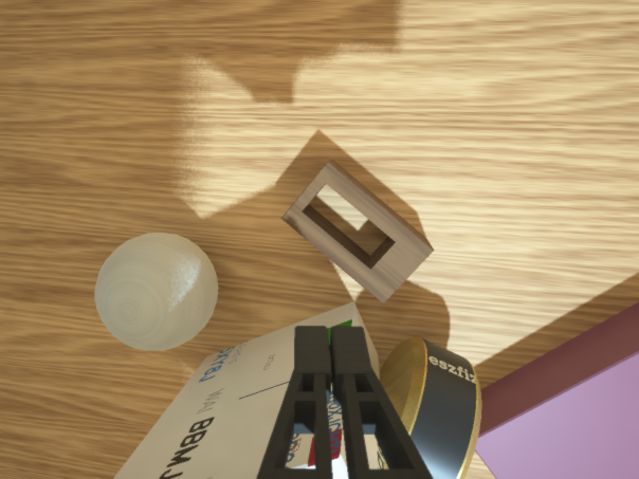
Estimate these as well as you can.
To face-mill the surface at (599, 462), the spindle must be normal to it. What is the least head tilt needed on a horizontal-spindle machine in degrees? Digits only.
90
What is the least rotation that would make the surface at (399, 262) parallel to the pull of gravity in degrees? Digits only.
90
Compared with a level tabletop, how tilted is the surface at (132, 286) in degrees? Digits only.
23
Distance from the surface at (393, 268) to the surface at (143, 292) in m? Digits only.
0.128
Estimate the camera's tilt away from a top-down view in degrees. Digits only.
14
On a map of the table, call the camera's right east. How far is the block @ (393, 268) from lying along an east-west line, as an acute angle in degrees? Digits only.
40
